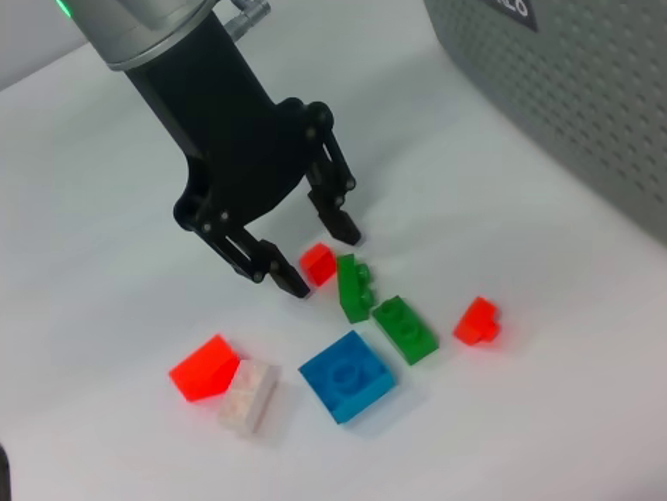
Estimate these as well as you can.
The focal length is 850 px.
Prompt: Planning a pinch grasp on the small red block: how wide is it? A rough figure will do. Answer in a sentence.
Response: The real-world width of the small red block is close to 19 millimetres.

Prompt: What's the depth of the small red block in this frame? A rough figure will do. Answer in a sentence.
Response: The photo places the small red block at a depth of 432 millimetres.

